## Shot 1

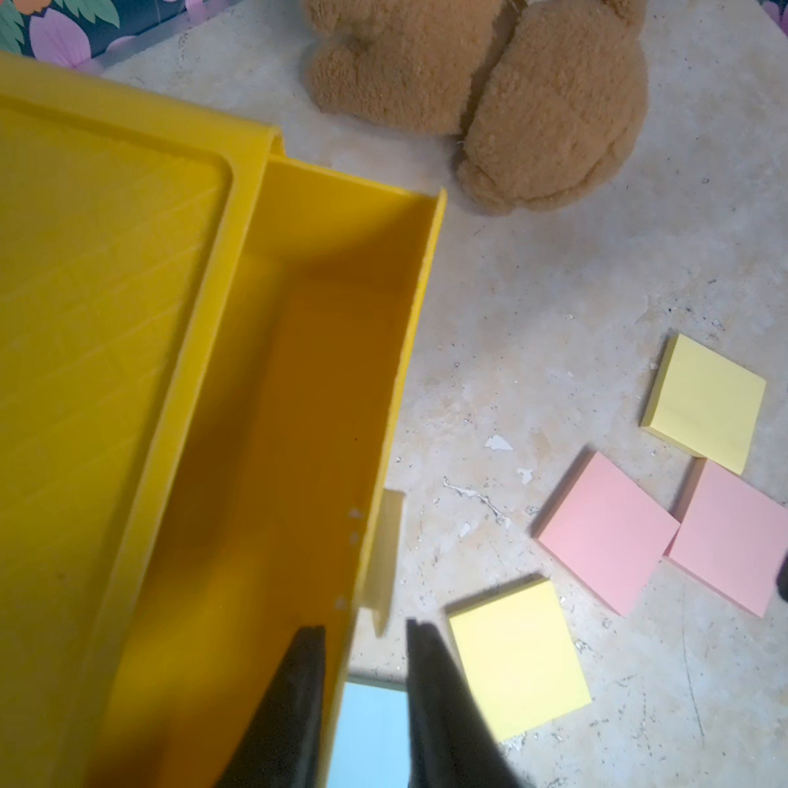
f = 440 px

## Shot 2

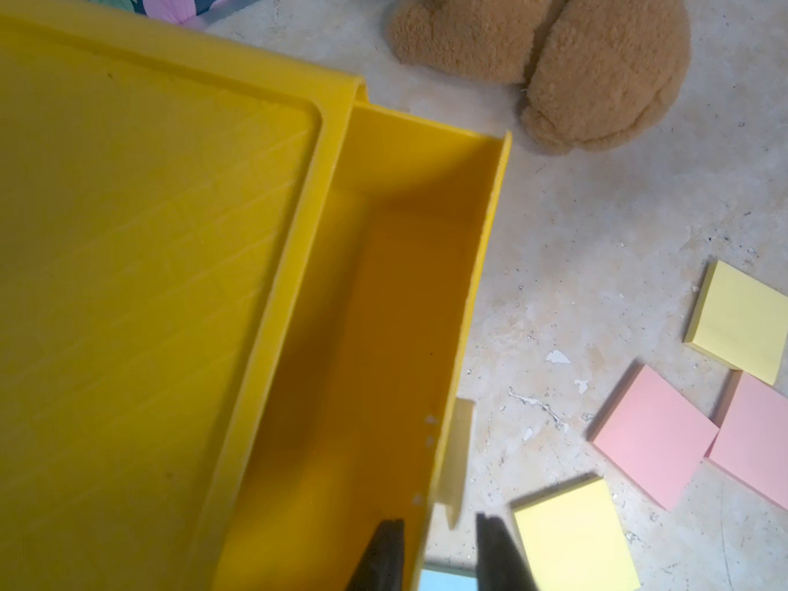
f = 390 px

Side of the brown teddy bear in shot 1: right.
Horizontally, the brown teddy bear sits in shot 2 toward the right.
